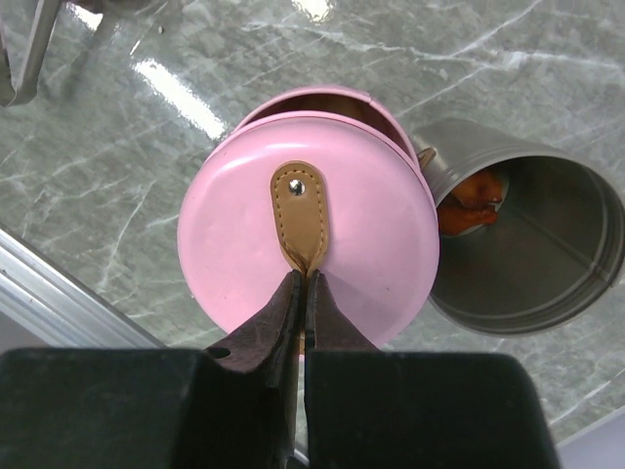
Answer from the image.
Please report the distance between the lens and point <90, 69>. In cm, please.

32.3 cm

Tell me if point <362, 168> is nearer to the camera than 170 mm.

yes

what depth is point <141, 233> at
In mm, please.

375 mm

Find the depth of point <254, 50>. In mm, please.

309 mm

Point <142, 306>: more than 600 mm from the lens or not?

no

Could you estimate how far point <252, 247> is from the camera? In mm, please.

151 mm

